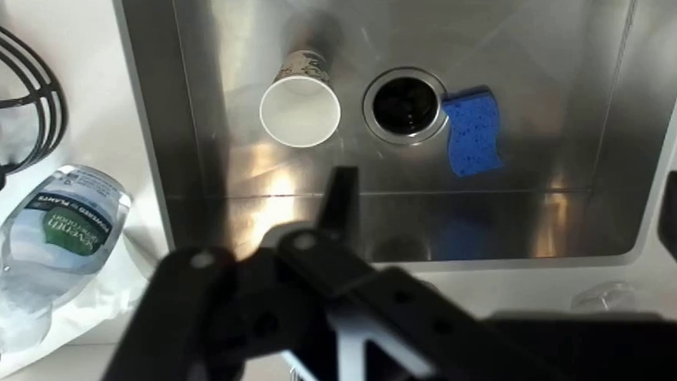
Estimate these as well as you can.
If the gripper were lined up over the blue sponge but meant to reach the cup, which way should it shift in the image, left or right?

left

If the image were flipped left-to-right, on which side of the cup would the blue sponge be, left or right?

left

